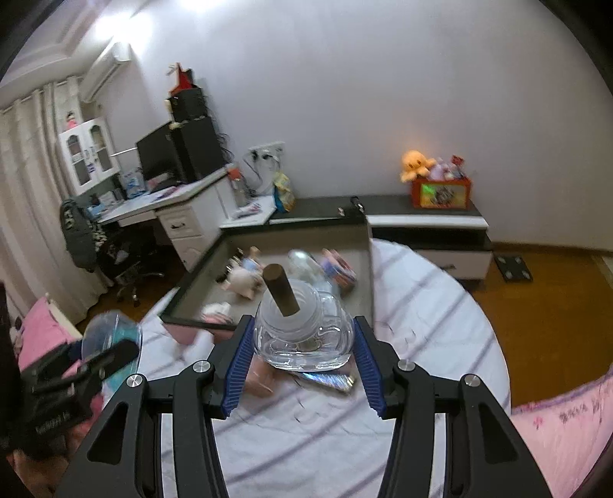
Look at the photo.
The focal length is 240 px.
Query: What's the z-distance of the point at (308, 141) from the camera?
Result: Around 1275mm
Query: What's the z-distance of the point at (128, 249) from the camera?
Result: Around 1532mm
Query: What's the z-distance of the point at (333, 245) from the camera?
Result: Around 421mm
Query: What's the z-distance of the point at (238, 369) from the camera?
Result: Around 83mm
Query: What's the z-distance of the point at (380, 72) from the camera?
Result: Around 904mm
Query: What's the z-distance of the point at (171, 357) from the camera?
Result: Around 285mm
